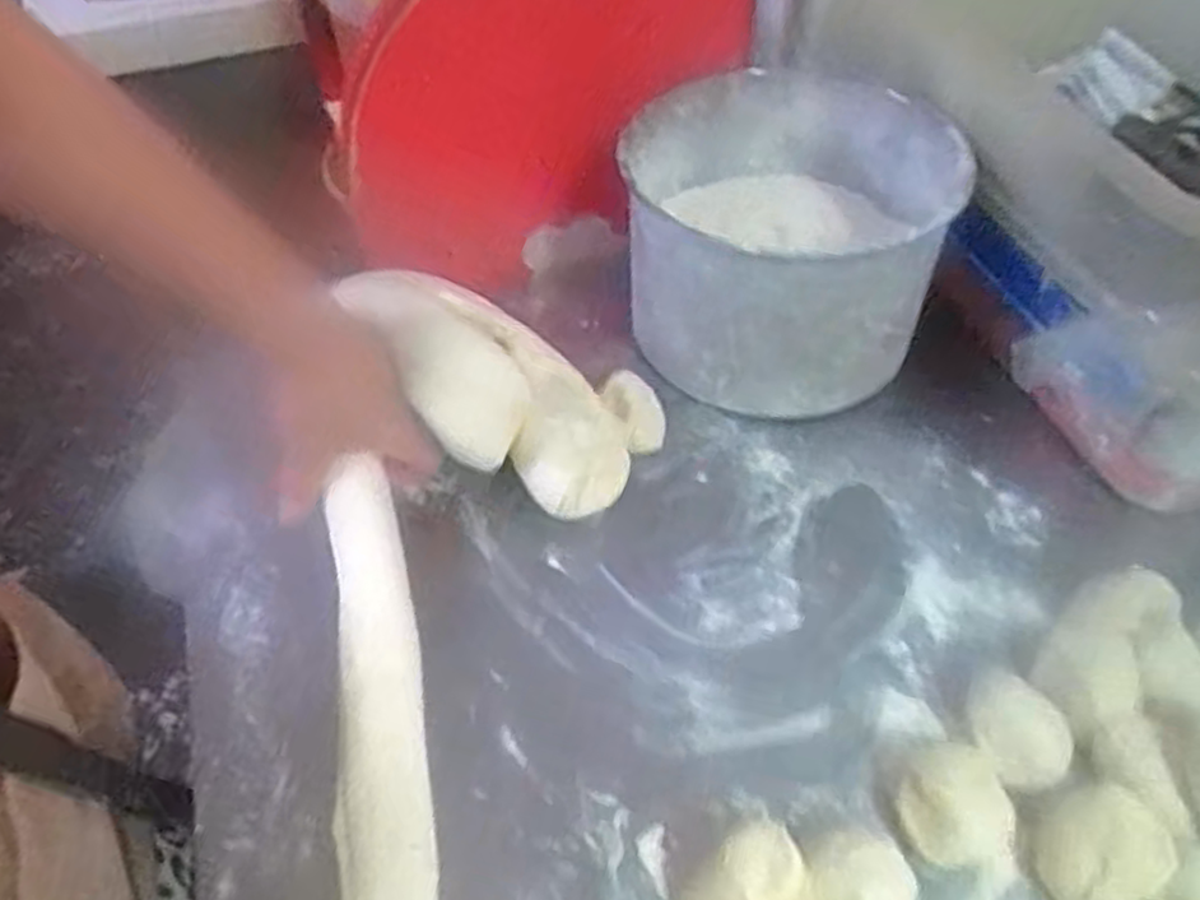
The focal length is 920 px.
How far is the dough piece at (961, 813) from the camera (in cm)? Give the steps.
Opposite edges: (953, 741), (953, 869)
Physical size ≈ 5.9 cm
Size in the image = 869 - 741 = 128 px
Distance = focal length * physical size / size in the image = 920 * 5.9 / 128 = 42.4 cm
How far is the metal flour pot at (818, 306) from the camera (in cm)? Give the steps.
Opposite edges: (619, 173), (976, 173)
Physical size ≈ 24.1 cm
Size in the image = 976 - 619 = 357 px
Distance = focal length * physical size / size in the image = 920 * 24.1 / 357 = 62.1 cm
